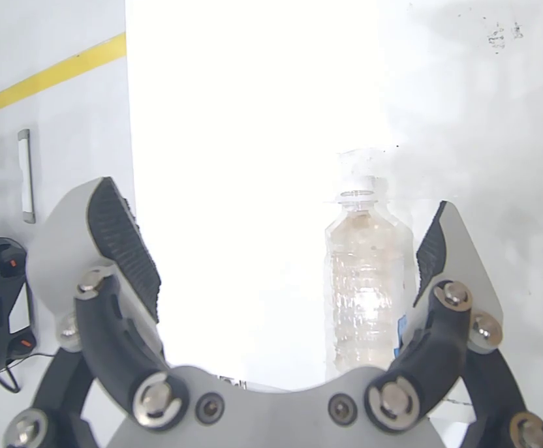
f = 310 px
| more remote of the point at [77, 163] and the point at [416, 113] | point at [77, 163] |
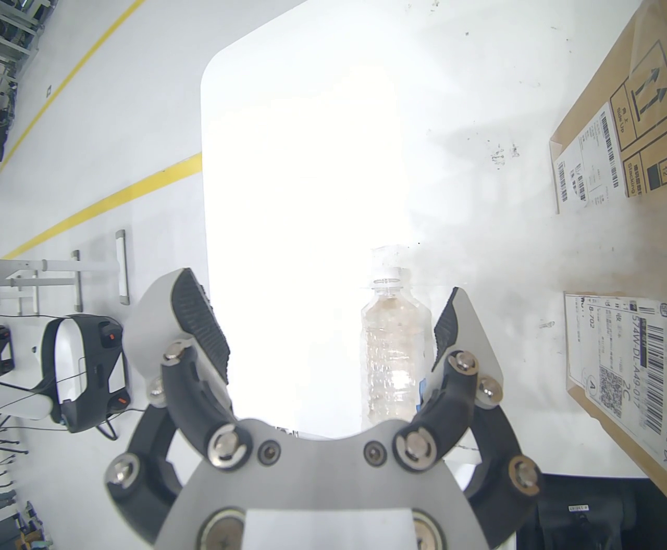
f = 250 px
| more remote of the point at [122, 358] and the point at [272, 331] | point at [122, 358] |
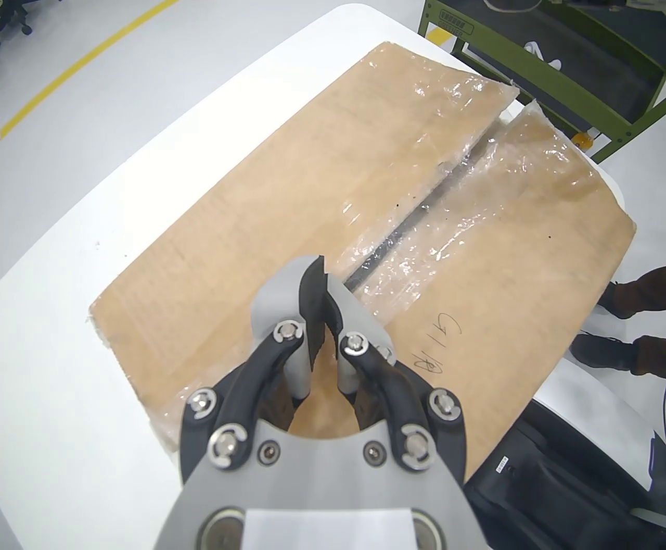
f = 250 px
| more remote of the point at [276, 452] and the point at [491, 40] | point at [491, 40] |
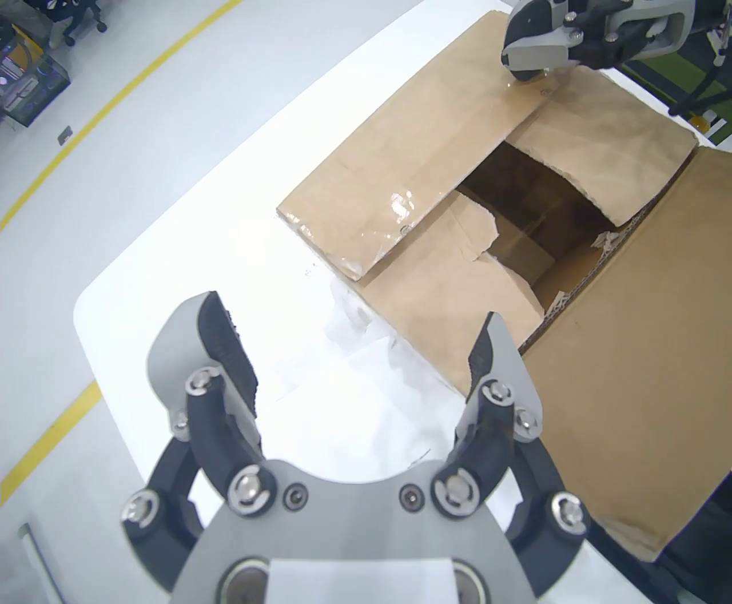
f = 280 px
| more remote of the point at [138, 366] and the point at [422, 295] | point at [138, 366] |
